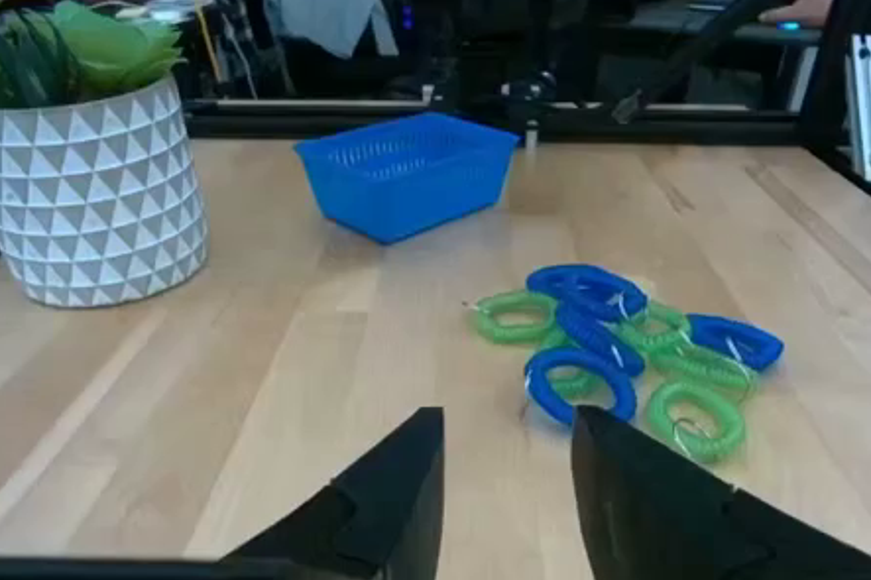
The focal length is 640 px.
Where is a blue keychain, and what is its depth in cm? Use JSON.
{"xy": [730, 337], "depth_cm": 37.0}
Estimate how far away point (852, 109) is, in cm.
62.7
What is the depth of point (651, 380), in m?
0.349
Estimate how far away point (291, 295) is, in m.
0.426
